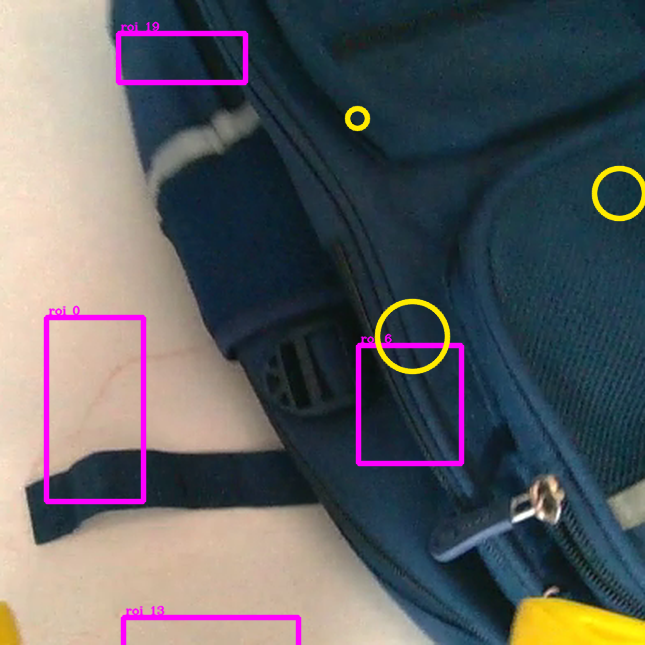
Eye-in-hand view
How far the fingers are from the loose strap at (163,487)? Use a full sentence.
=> The gap between the jaw tips and the loose strap at (163,487) is about 0.179m.
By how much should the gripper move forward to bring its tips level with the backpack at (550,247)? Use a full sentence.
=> The remaining forward travel before the fingers are even with the backpack at (550,247) is 0.122m.
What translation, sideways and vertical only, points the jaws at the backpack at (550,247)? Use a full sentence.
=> The in-plane displacement between the gripper axis and the backpack at (550,247) amounts to 0.084m right and 0.026m up.
